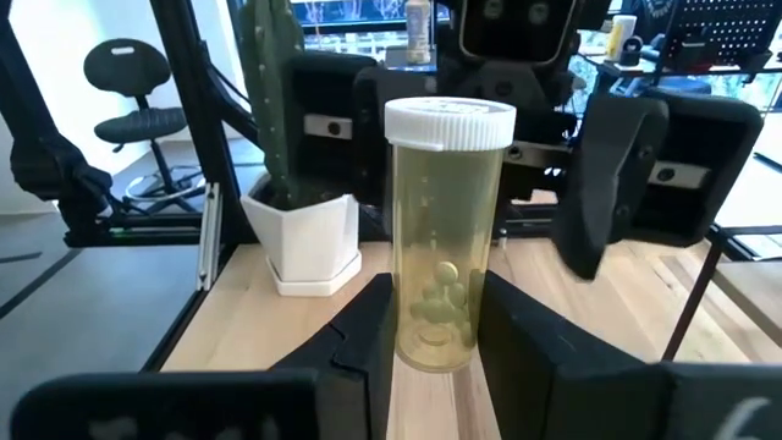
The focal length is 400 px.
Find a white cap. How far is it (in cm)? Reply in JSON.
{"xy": [433, 122], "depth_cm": 7.9}
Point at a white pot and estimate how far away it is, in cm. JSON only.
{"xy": [308, 236], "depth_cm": 46.4}
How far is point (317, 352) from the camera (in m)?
0.06
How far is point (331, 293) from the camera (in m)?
0.52
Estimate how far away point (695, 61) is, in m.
1.93
